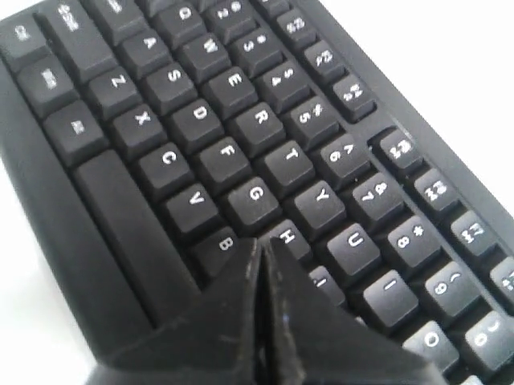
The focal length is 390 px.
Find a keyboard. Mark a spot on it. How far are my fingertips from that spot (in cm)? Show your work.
Where the fingertips would meet: at (261, 287), depth ≈ 12.0 cm
Keyboard: at (206, 124), depth ≈ 14.7 cm
Ahead = object depth − fingertip depth = 14.7 − 12.0 = 2.7 cm
Right of the fingertips ≈ -2.0 cm
Down from the fingertips ≈ -5.3 cm
Distance = √(ahead² + right² + down²) = √(2.7² + (-2.0)² + (-5.3)²) = 6.3 cm
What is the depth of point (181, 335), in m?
0.064
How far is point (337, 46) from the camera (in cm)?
16.3
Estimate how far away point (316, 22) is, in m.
0.167
